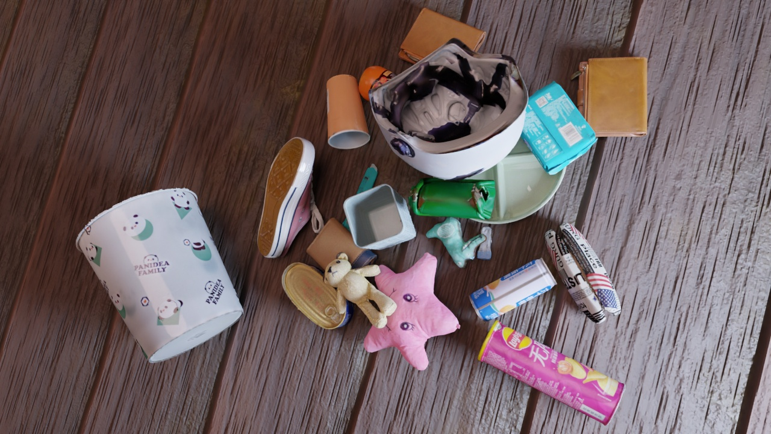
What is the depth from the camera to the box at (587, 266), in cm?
86.7
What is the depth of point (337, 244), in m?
0.996
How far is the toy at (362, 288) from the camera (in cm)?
93.4
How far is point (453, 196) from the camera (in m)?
0.862
